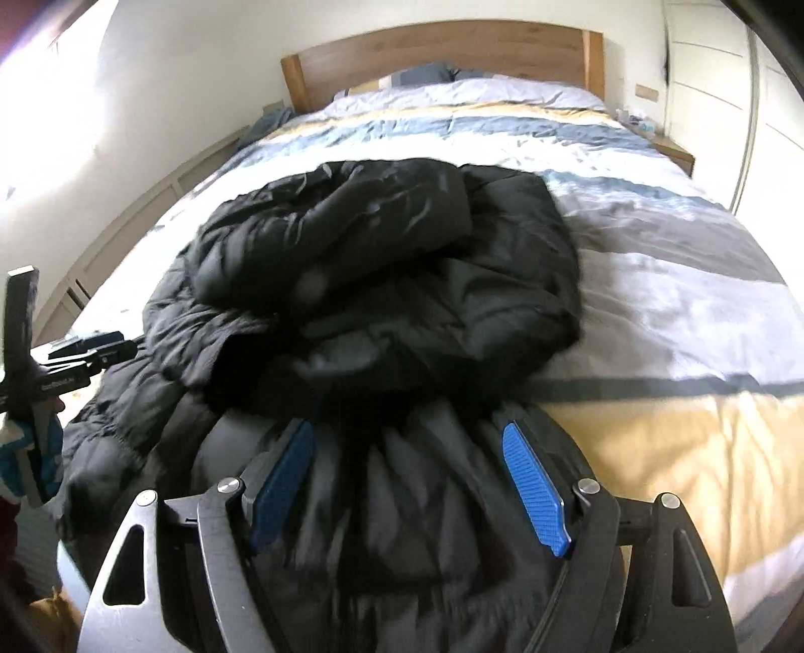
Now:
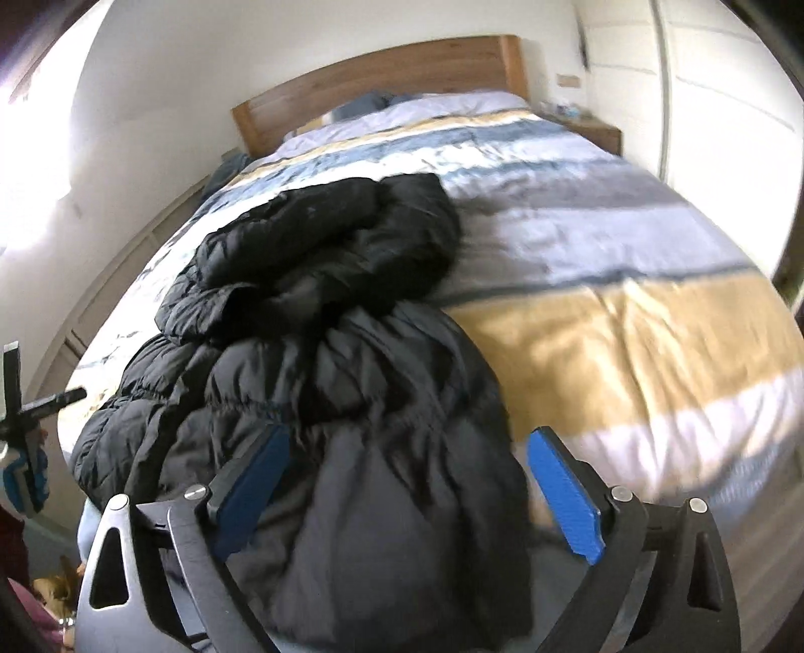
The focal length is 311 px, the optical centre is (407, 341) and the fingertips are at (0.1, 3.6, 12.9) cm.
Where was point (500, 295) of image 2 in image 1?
[623, 395]
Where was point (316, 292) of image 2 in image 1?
[374, 371]
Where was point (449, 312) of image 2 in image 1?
[559, 415]
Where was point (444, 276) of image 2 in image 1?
[559, 351]
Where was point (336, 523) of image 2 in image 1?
out of view
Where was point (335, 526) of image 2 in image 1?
out of view
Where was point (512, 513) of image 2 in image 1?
out of view
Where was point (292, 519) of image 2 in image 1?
out of view
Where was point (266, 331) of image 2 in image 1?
[283, 411]
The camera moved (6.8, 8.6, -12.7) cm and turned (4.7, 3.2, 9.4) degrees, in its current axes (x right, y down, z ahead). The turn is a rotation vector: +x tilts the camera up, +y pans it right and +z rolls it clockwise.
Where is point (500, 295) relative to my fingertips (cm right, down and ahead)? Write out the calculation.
Match in image 1: (623, 395)
Lens distortion: too large to triangulate
Depth by eye ~ 34.4 cm
Right of the camera ~ 10.7 cm
Down from the camera ~ -5.3 cm
Offset = (right, down, depth) - fingertips = (10.7, -5.3, 34.4) - (0.1, 3.6, 12.9) = (10.6, -8.9, 21.5) cm
Between the fingers? no
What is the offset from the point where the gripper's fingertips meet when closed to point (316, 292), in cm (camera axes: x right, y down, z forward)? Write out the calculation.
Match in image 1: (374, 371)
Lens distortion: small
Without the rotation = (374, 371) rotated by (-4.7, -3.2, -9.4) degrees = (363, 404)
Shift in y = 404 - 292 = 112 px
Pixels from centre = 404 - 341 = 63 px
Depth = (focal length * move down - pixels from centre * move ahead) / shift = (311 * 8.6 - 63 * (-12.7)) / 112 = (2674.6 - (-800.1)) / 112 = 3474.7 / 112 = 31.0 cm
Right of the camera ~ -9.4 cm
Down from the camera ~ -5.0 cm
Offset = (right, down, depth) - fingertips = (-9.4, -5.0, 31.0) - (0.1, 3.6, 12.9) = (-9.5, -8.6, 18.1) cm
Between the fingers? no
